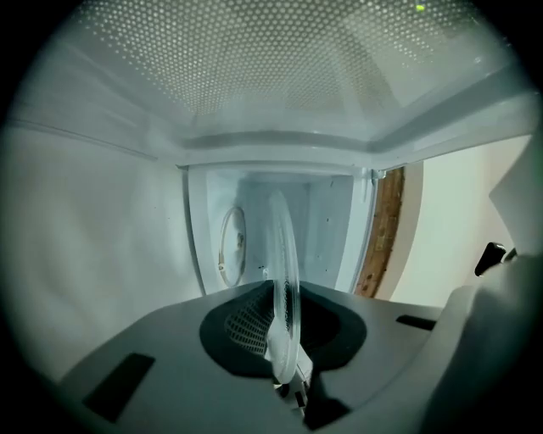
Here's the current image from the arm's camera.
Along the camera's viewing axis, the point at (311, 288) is 84 mm out.
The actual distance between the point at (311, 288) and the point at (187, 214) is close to 169 mm.
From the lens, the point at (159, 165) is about 121 mm away.
